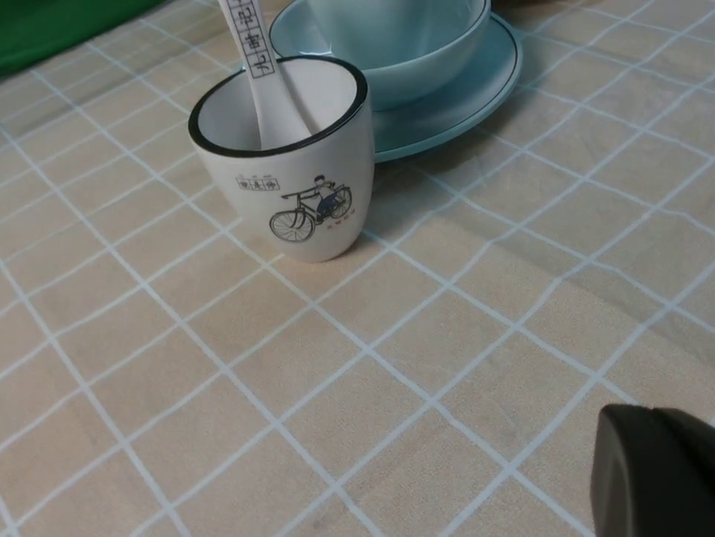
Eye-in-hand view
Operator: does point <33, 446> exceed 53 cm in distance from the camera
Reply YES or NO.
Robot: NO
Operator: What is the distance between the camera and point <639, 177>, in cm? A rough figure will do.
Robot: 32 cm
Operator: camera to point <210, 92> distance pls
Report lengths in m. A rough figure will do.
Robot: 0.30 m
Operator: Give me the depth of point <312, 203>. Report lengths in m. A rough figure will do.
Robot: 0.28 m
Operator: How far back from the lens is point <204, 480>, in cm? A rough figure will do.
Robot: 25 cm
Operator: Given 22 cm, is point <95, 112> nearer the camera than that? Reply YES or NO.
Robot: NO
